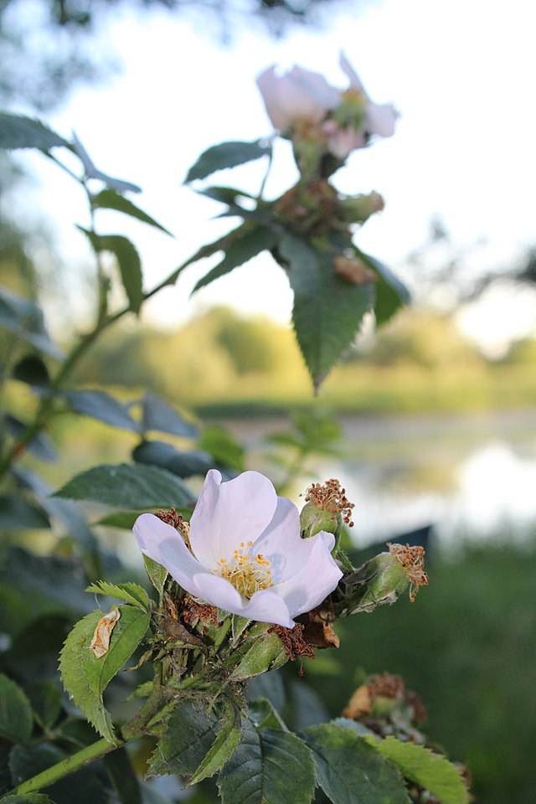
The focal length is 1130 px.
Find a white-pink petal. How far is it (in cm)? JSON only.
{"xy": [229, 515], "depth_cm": 24.8}
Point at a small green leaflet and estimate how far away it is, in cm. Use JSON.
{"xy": [322, 306], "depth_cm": 33.7}
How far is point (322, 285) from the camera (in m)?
0.339
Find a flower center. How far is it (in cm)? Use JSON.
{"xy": [245, 571], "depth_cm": 25.0}
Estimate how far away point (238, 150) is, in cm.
35.2
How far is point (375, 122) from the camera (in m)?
0.371
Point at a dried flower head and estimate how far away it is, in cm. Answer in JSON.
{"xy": [411, 565], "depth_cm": 24.4}
